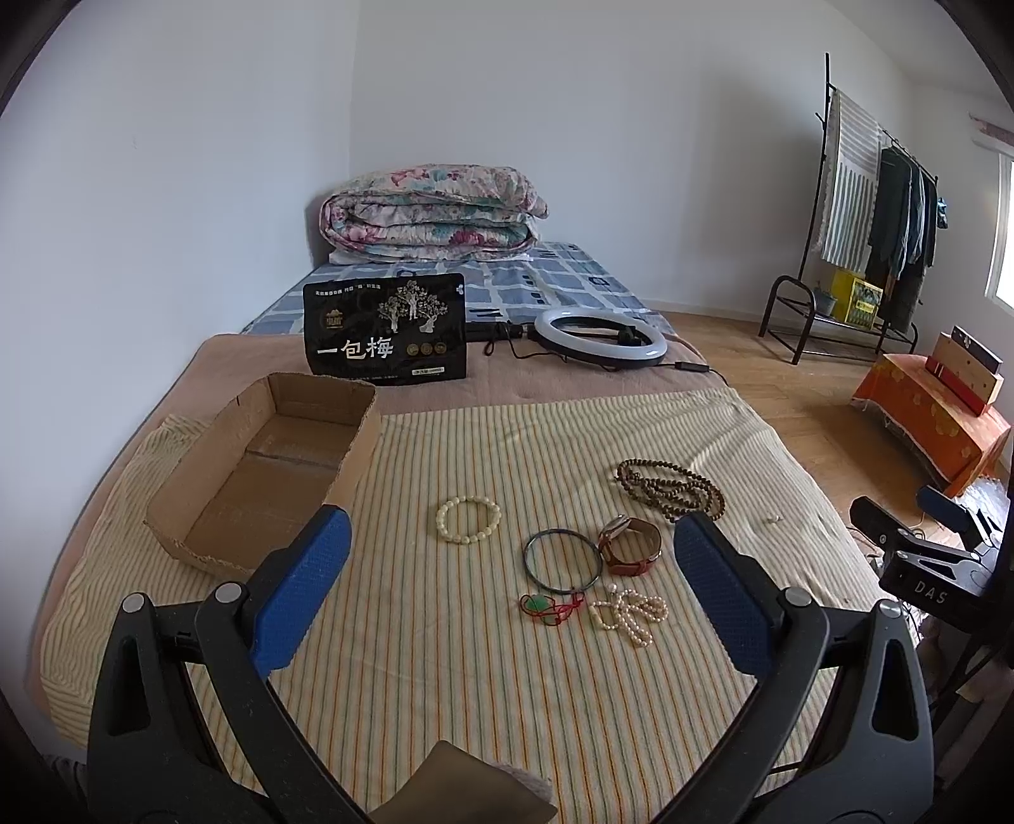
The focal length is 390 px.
(1) Is the black snack bag at column 378, row 330 less than 0.3 m wide from edge to edge? Answer yes or no.
Solution: yes
(2) In terms of the image's left and right, which way does the red-strapped watch at column 621, row 568 go to reach the cardboard box at column 290, row 447?
Solution: left
(3) The red-strapped watch at column 621, row 568 doesn't move. Which way, right or left, does the striped cloth at column 420, row 648 need to travel in the image to reach it?
Solution: right
(4) Horizontal direction for moving the black snack bag at column 378, row 330 to the red-strapped watch at column 621, row 568? (left/right)
Solution: right
(5) Is the black snack bag at column 378, row 330 at a larger or smaller distance from the camera than the striped cloth at column 420, row 648? Say farther or closer.
Solution: farther
